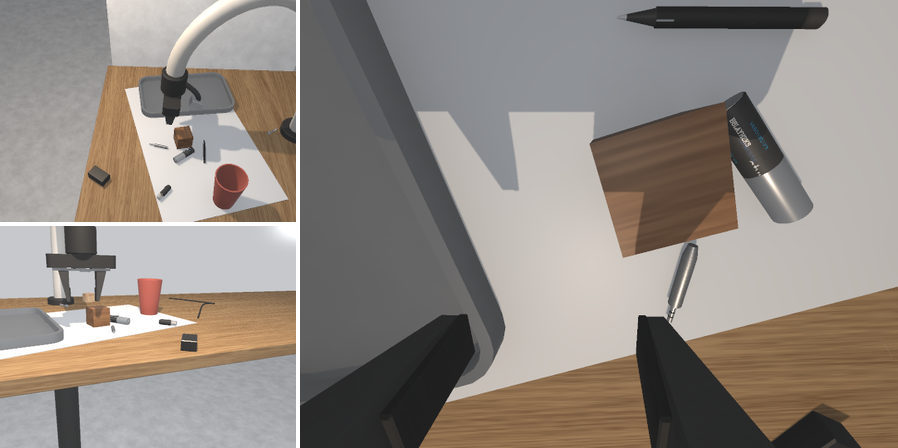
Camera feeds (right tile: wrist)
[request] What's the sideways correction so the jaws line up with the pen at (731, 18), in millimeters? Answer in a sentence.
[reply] For the fingers to line up with the pen at (731, 18), the hand should shift 68 mm right.
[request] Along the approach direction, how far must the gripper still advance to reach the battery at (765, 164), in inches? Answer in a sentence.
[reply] In the gripper's forward direction, the gap from the tips to the battery at (765, 164) measures 1.9 in.
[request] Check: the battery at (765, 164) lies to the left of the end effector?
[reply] no
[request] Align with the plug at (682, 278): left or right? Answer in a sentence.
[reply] From the hand's current position, the plug at (682, 278) is to the right.
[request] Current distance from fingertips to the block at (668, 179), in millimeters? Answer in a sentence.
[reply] The block at (668, 179) is located 65 mm from the end effector's fingertips.
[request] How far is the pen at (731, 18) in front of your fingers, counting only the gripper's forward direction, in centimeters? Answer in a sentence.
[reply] To be level with the pen at (731, 18), the gripper must still advance 5.7 cm.
